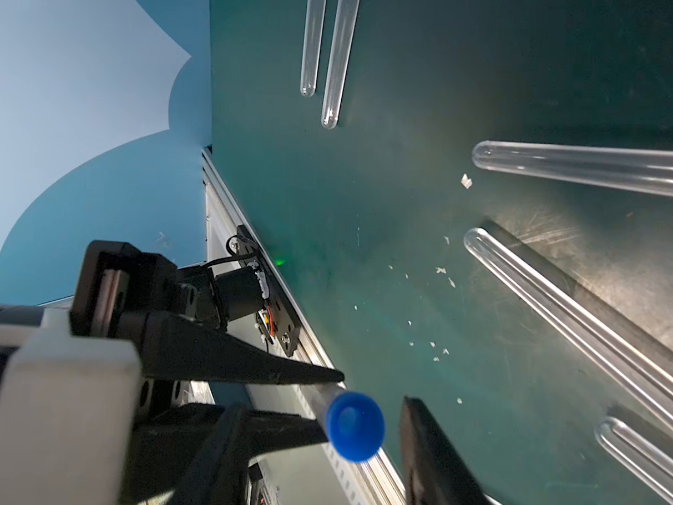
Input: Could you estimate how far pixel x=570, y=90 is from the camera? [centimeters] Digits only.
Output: 16.2
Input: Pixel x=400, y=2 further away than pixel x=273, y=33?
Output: No
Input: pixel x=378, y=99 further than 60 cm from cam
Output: No
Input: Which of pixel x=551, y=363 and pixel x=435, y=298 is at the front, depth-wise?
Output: pixel x=551, y=363
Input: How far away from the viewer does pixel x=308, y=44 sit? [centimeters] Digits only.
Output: 31.0
